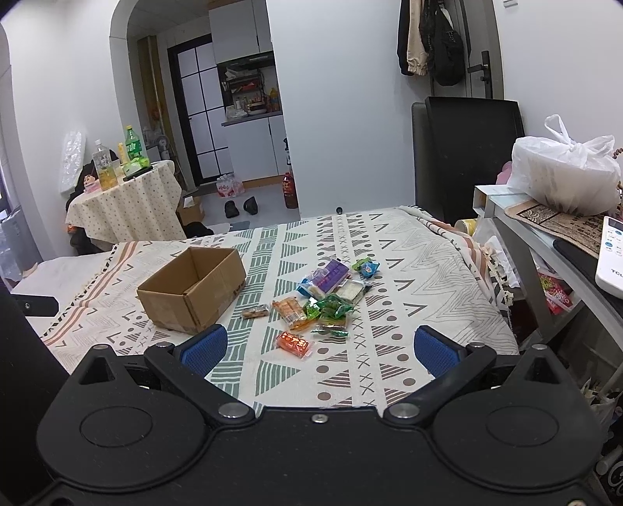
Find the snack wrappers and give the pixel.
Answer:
(327, 296)

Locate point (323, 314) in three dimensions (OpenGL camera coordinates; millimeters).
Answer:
(6, -106, -521)

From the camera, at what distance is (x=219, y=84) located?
2.899m

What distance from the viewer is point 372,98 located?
5.055ft

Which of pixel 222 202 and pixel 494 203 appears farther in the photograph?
pixel 222 202

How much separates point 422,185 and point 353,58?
107.8 cm

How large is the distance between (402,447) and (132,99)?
2481 mm

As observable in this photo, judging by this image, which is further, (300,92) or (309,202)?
(309,202)

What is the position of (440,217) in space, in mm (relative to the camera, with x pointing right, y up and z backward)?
(387, 123, -871)

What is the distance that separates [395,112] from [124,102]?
6.248ft

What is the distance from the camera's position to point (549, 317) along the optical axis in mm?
500

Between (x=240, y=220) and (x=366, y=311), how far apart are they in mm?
1929

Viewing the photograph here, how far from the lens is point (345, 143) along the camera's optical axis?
169.2cm

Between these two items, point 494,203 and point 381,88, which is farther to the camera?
point 381,88

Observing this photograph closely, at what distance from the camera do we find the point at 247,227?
214.6cm

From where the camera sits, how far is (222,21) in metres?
2.189

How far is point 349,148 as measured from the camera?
1.709 m

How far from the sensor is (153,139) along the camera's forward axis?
9.327 feet
